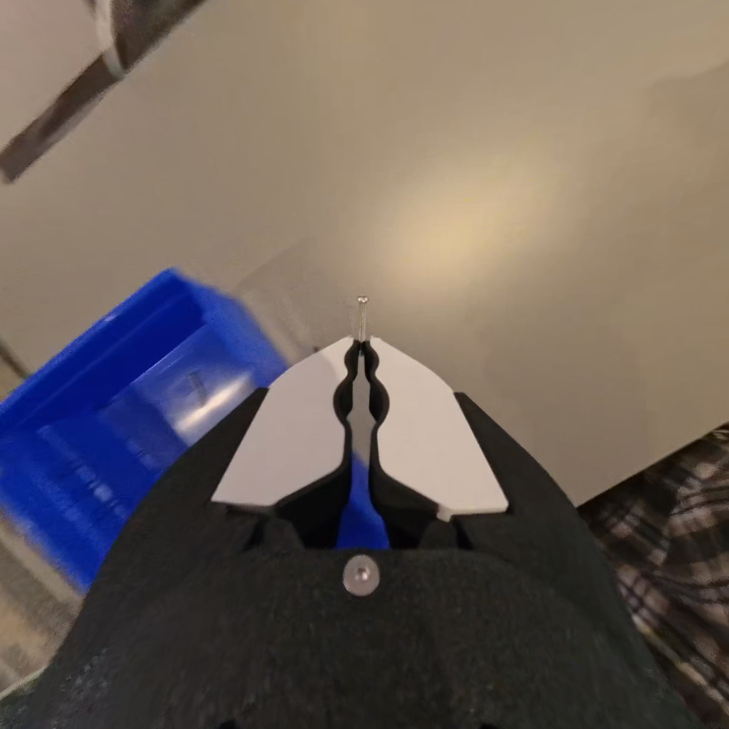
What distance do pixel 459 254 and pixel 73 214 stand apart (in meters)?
0.359

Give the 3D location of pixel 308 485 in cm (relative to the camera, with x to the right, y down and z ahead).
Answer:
(-1.2, 2.6, 6.7)

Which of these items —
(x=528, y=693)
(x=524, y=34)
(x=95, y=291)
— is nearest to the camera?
(x=528, y=693)

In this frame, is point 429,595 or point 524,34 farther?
point 524,34

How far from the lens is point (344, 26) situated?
0.825 feet

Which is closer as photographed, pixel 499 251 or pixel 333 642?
pixel 333 642

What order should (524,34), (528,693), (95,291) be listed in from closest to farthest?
(528,693), (524,34), (95,291)

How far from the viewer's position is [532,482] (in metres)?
0.069

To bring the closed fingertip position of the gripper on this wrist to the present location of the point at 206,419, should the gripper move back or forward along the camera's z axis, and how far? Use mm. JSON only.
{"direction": "forward", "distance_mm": 168}

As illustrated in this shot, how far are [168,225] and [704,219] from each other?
19.03 inches

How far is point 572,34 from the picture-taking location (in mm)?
249

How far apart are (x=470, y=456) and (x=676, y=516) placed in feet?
1.315

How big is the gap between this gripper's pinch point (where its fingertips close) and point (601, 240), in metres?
0.273

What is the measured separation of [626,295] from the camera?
285 millimetres

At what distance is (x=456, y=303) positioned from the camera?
0.290 m

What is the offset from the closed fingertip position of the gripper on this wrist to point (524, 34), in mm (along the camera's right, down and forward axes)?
(131, -259, 106)

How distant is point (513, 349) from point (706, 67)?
0.884 feet

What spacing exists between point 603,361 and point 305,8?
40.5 cm

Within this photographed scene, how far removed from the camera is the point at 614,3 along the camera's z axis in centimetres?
24.4

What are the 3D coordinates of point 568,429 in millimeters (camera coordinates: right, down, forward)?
(207, 66, 310)

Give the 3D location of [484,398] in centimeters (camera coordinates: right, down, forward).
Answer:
(12.0, 3.4, 30.6)

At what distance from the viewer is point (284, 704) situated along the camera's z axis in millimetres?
38

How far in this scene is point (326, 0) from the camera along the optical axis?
249mm

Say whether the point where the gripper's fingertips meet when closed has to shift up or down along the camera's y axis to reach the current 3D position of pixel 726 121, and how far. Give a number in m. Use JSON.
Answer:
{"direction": "up", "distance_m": 0.194}

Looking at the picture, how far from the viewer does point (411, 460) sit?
0.073m

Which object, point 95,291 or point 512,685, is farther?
point 95,291

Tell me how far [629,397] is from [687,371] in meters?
0.058
